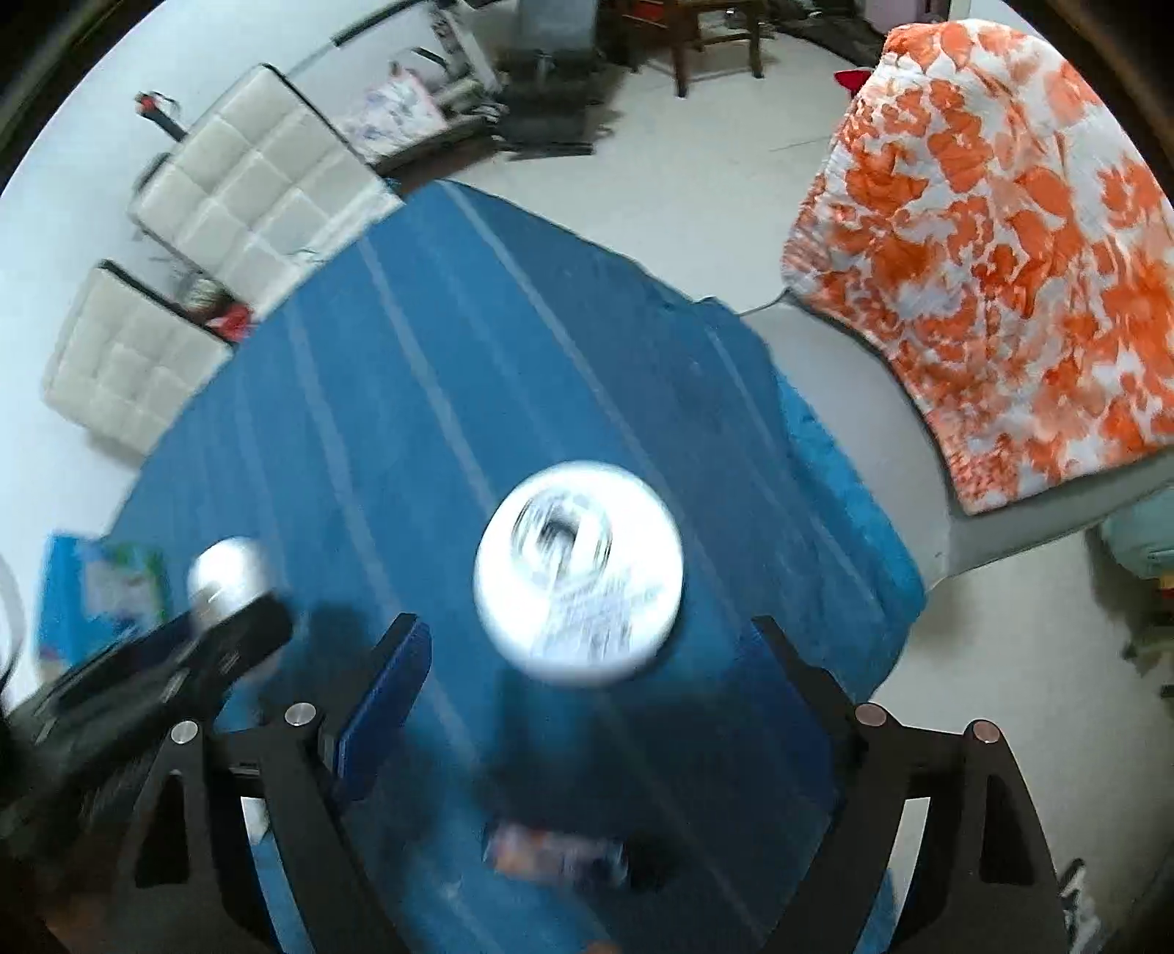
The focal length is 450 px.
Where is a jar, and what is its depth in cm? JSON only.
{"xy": [580, 573], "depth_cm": 13.4}
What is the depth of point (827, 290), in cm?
41.0
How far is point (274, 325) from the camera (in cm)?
24.5
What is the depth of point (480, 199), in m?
0.230
